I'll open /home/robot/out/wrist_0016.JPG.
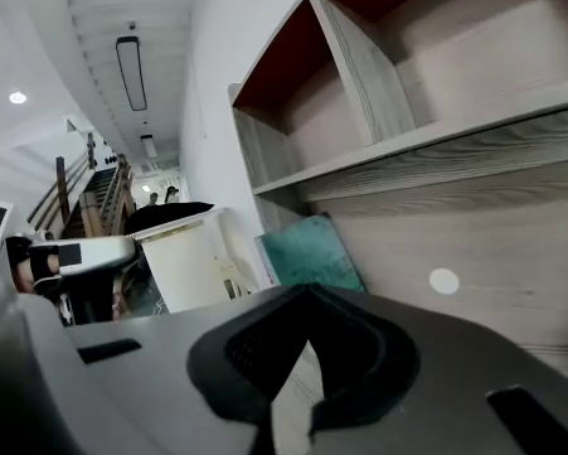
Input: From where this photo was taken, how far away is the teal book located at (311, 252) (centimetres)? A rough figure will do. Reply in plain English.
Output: Somewhere near 39cm.
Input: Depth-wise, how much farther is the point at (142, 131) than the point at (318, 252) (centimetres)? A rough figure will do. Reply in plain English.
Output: Roughly 235cm farther from the camera.
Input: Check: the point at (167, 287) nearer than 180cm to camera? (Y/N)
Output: Y.
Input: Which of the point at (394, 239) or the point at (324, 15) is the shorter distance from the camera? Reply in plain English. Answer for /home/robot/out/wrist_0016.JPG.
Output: The point at (324, 15) sits closer.
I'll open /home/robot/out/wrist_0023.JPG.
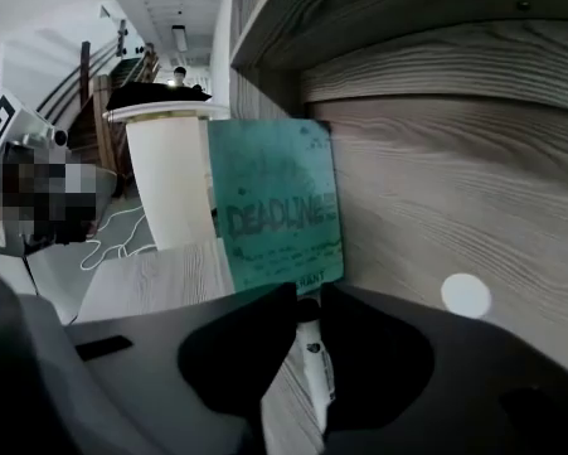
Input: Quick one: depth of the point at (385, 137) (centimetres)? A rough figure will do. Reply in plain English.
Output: Depth: 16cm.
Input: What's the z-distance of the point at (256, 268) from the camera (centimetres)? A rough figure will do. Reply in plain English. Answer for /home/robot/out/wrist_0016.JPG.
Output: Approximately 111cm.
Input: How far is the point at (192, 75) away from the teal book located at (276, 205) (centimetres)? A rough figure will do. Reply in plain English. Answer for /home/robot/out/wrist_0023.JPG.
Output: Straight line: 484cm.
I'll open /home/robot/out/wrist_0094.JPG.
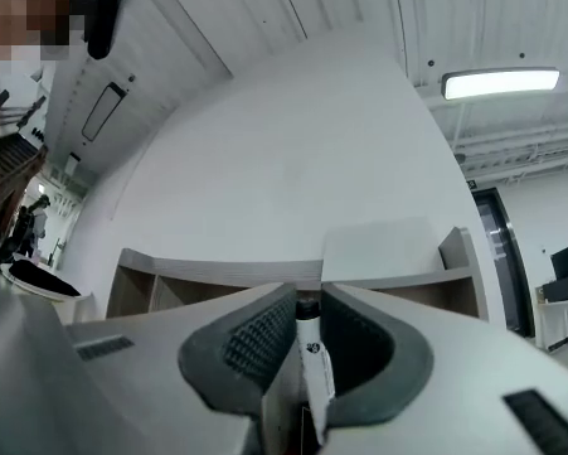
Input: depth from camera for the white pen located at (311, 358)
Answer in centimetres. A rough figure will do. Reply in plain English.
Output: It's roughly 11cm from the lens.
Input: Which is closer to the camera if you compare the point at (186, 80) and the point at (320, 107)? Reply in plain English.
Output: The point at (320, 107) is closer.
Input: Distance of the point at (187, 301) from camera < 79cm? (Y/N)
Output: Y.
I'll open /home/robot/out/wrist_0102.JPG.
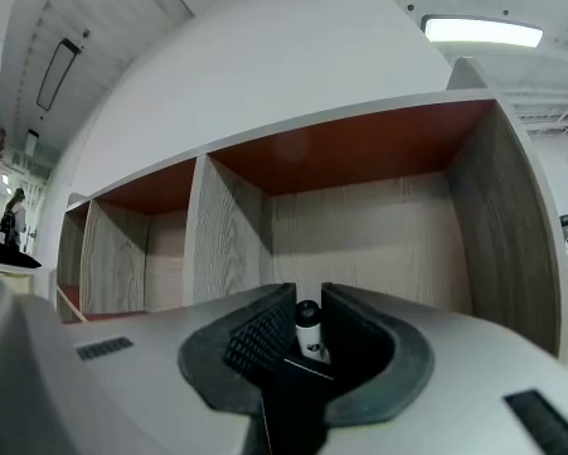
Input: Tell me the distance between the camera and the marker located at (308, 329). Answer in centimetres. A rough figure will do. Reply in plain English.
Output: About 11cm.
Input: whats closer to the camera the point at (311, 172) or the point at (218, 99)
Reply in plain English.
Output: Should be the point at (311, 172).
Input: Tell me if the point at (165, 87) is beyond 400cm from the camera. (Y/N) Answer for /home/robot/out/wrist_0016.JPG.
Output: N.
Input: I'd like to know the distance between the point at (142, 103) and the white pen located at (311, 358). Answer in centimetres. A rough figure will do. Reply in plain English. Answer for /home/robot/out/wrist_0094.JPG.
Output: About 250cm, straight-line.
